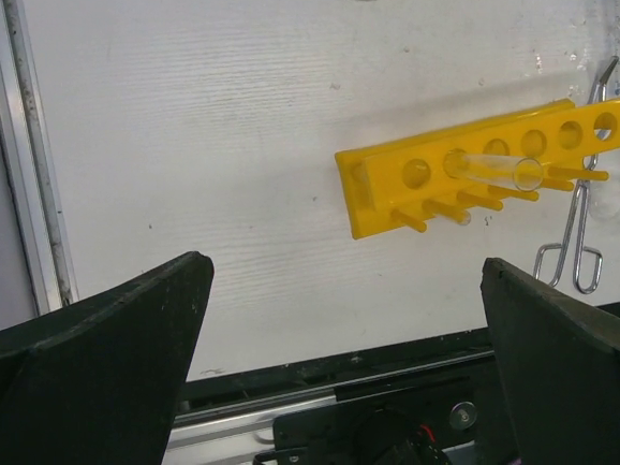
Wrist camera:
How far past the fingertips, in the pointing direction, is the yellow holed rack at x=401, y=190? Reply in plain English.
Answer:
Only counting the approach direction, the yellow holed rack at x=401, y=190 is forward of the fingertip plane by 140 millimeters.
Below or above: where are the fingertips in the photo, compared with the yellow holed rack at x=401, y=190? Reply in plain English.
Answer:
In the photo, the fingertips are below the yellow holed rack at x=401, y=190.
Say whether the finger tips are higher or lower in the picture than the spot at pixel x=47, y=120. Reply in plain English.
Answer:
In the picture, the finger tips appear lower than the spot at pixel x=47, y=120.
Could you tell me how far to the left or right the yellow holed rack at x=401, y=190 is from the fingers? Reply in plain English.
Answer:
The left/right displacement of the yellow holed rack at x=401, y=190 relative to the tool tip is 33 millimeters right.
